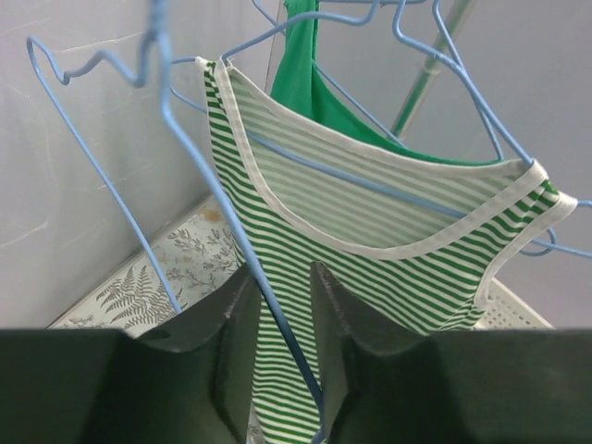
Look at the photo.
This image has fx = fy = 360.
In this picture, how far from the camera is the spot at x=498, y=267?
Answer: 27.8 cm.
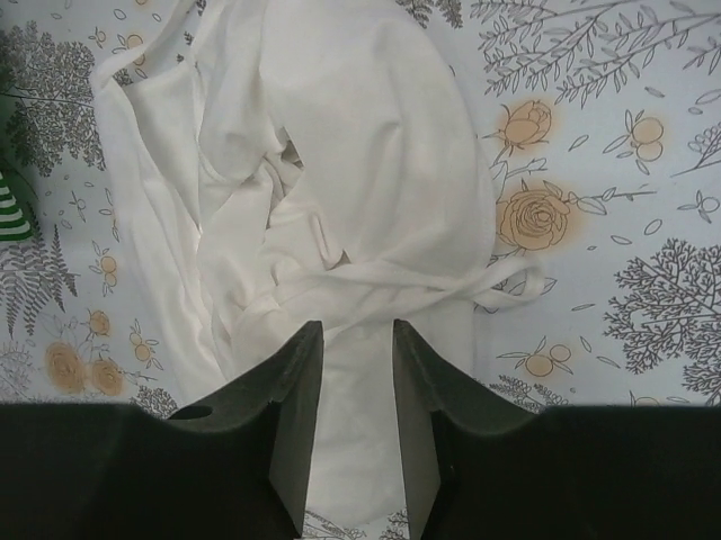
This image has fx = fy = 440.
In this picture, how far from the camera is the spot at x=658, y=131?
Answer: 16.8 cm.
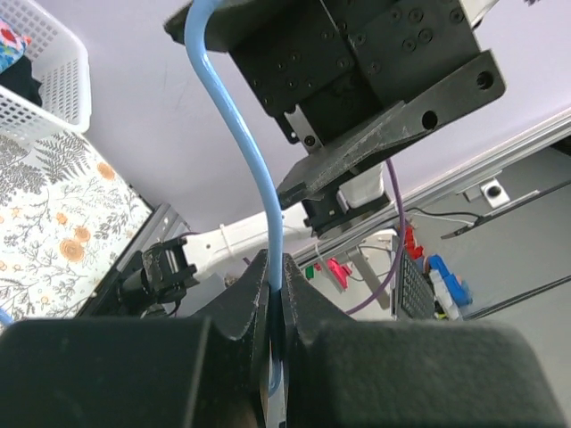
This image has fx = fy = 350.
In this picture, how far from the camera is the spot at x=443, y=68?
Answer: 16.4 cm.
